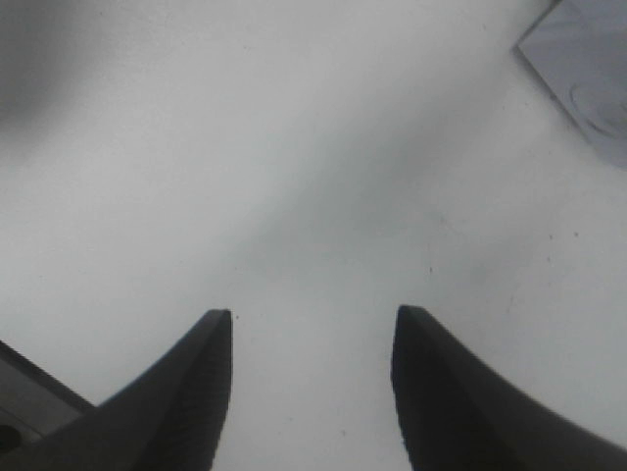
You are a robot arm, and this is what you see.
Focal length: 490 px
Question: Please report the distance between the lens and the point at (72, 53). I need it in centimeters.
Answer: 24.9 centimeters

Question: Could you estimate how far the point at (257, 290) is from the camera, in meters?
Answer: 0.290 meters

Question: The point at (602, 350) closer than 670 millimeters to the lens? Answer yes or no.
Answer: Yes

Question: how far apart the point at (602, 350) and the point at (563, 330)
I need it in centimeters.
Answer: 3.4 centimeters

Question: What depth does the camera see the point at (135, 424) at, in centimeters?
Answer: 7.0 centimeters

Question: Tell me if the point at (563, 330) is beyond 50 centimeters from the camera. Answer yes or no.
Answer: No

